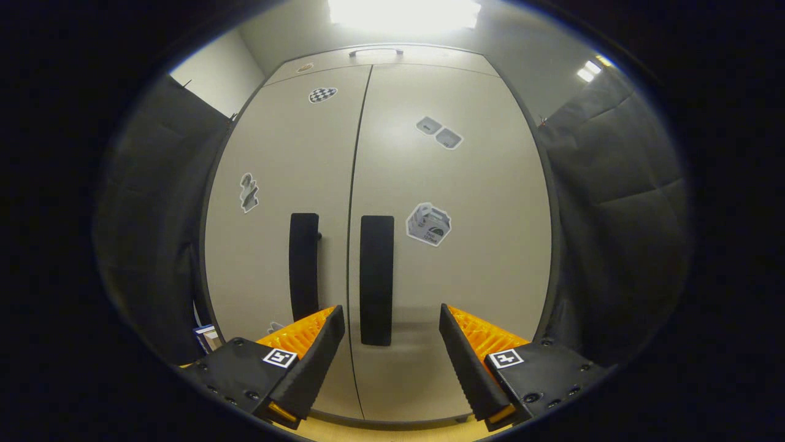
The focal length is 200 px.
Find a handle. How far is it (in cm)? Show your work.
Location: (377, 226)
Edge pixels: (359, 280), (392, 281)
Apparent size = sqrt((392 - 359)^2 + (281 - 280)^2) = 33 px
Physical size ≈ 3.0 cm
Depth = focal length * physical size / apparent size = 200 * 3.0 / 33 = 18.2 cm
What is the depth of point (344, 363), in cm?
18.6
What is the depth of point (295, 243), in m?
0.175
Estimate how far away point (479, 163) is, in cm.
21.6
